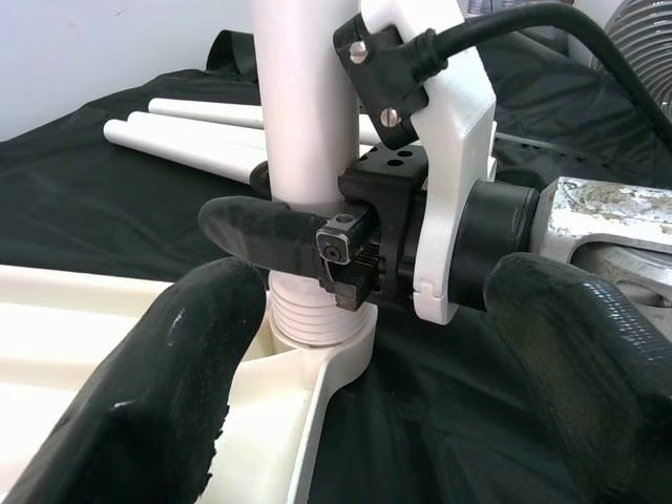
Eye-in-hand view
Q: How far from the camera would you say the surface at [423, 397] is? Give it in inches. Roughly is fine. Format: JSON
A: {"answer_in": 9}
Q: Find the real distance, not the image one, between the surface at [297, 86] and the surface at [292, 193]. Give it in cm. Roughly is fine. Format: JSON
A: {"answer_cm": 4}
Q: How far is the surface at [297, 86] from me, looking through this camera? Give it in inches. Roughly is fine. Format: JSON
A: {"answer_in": 6}
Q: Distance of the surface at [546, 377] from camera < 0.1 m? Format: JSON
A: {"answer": true}
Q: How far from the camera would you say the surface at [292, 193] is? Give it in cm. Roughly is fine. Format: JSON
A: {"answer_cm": 16}
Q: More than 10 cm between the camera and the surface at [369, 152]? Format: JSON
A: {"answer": true}
